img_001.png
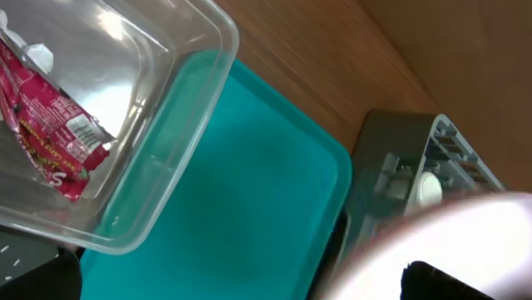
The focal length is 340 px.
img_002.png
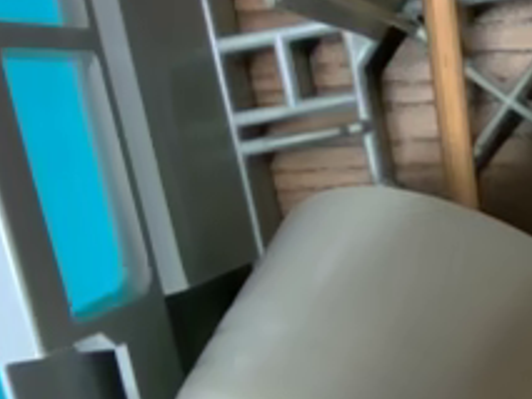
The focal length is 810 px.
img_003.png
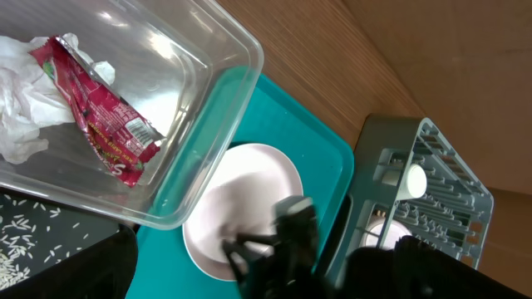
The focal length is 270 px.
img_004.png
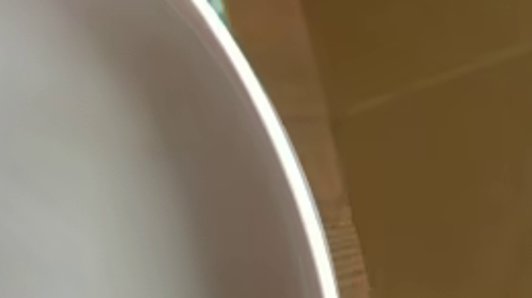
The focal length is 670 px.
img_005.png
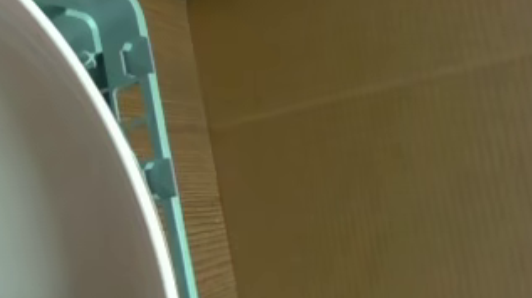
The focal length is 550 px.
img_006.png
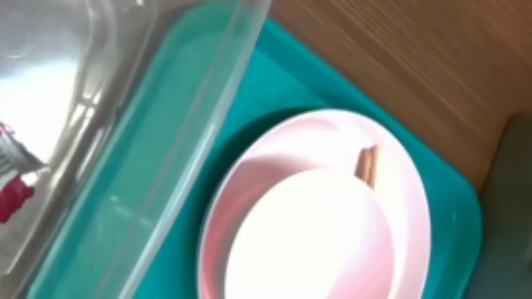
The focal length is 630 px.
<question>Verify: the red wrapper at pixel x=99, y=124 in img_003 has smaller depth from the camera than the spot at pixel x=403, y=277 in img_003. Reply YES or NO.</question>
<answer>NO</answer>
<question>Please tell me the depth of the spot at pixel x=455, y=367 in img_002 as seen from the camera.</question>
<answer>Depth: 11.5 cm.</answer>
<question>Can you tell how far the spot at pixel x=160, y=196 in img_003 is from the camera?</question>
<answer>30.1 cm or so.</answer>
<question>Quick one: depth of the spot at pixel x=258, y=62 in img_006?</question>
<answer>The spot at pixel x=258, y=62 in img_006 sits about 37.8 cm away.</answer>
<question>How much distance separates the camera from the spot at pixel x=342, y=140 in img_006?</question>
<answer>40.8 cm, roughly.</answer>
